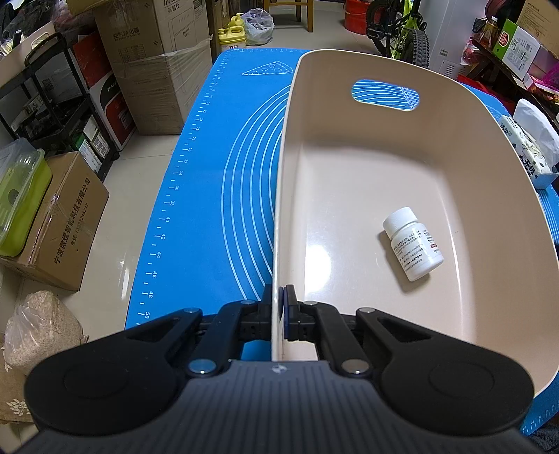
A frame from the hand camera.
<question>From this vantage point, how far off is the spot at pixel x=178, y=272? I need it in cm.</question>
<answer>22.8 cm.</answer>
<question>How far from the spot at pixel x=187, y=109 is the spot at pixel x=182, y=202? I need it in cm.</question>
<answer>80.8 cm.</answer>
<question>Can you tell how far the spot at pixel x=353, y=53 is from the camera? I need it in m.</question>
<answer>0.210 m.</answer>
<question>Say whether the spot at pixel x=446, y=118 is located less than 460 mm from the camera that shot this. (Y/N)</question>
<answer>Y.</answer>
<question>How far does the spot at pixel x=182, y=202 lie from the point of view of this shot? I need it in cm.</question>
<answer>26.5 cm.</answer>
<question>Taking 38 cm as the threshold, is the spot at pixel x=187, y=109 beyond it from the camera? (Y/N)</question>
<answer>Y.</answer>
